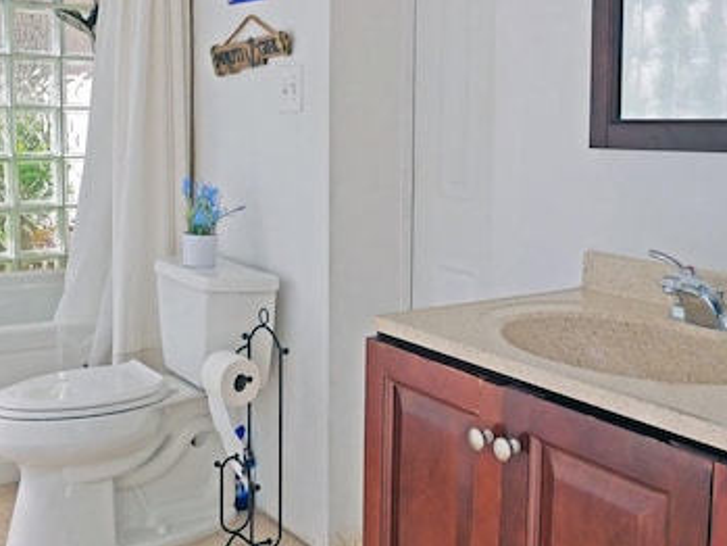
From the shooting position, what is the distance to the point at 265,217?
2.82 m

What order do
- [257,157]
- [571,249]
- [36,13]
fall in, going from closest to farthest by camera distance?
1. [571,249]
2. [257,157]
3. [36,13]

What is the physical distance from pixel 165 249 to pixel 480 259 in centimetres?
116

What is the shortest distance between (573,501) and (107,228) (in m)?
2.33

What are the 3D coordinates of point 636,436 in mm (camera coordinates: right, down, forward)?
(301, 179, 1090)

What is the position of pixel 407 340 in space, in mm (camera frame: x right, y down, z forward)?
(64, 99, 1437)

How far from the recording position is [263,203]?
2826 millimetres

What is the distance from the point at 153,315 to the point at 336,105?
3.42ft

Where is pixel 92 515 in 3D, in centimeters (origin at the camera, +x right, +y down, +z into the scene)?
(-73, 65, 261)

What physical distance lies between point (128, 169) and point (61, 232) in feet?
3.41

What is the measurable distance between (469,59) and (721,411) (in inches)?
59.1

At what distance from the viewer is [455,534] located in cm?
136

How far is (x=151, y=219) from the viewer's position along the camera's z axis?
3.07 meters

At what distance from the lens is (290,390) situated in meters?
2.78

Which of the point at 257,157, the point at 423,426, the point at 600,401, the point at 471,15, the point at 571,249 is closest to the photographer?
the point at 600,401

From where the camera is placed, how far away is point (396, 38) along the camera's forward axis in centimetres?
254

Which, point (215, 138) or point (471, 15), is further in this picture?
point (215, 138)

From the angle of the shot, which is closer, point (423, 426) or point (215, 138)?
point (423, 426)

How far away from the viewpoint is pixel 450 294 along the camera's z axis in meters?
2.52

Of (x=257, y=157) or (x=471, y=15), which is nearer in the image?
(x=471, y=15)

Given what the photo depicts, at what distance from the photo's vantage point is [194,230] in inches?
111

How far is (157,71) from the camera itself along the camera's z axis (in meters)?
3.04

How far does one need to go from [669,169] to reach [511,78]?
0.42m
